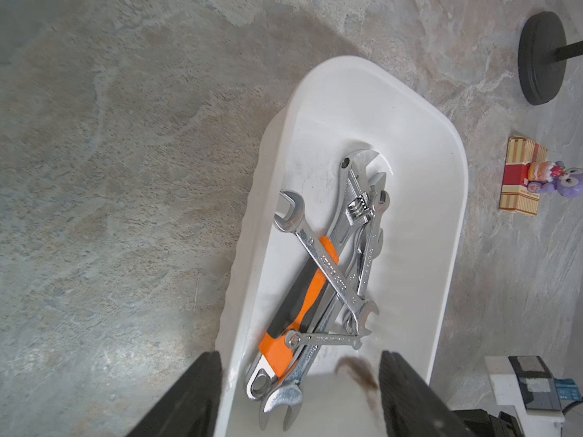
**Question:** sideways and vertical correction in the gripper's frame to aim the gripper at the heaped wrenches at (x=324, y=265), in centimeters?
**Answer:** right: 1.5 cm; down: 4.1 cm

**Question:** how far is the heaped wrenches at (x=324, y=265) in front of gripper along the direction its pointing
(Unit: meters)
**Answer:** 0.101 m

